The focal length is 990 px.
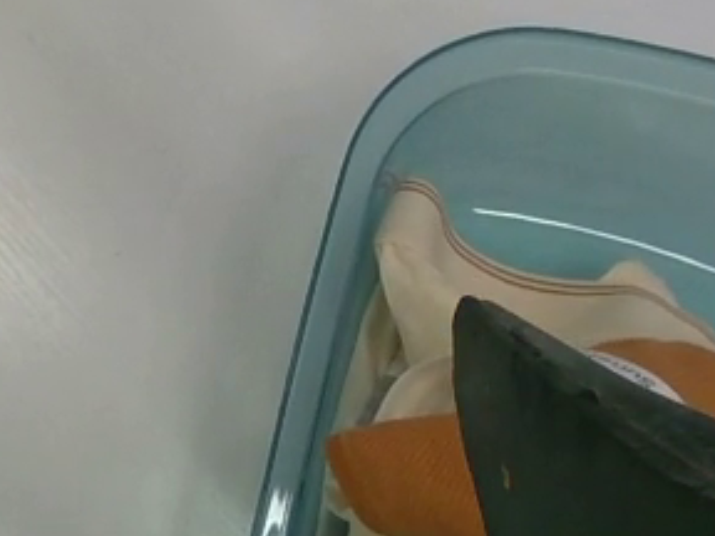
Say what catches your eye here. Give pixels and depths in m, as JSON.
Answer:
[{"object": "teal tub", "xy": [594, 55], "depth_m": 0.355}]

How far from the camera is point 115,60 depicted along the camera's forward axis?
389 millimetres

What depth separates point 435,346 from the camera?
1.124ft

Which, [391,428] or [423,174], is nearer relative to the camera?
[391,428]

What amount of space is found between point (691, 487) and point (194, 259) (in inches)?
12.17

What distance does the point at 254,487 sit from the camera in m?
0.36

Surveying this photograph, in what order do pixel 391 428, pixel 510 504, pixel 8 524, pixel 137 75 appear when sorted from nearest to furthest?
pixel 510 504, pixel 391 428, pixel 8 524, pixel 137 75

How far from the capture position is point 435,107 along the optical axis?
0.34 metres

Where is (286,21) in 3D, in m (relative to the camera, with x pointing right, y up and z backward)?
(-0.031, 0.106, -0.416)

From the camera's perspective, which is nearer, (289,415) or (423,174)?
(289,415)

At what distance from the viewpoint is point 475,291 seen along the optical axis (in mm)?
380

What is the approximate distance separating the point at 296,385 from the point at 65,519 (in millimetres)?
107

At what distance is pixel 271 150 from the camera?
39.9cm

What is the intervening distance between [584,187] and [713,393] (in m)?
0.12

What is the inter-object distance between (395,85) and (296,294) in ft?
0.32

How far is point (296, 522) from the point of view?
0.30 m

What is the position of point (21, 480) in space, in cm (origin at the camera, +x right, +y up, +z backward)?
(-11.9, -7.6, -34.0)

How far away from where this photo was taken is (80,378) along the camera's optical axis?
35.5 centimetres
